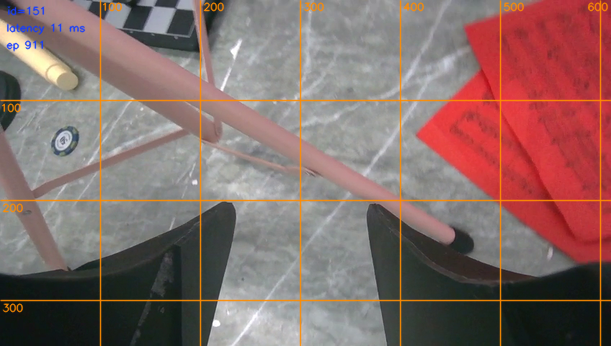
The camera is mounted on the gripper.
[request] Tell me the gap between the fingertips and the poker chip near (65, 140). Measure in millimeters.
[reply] 398 mm.
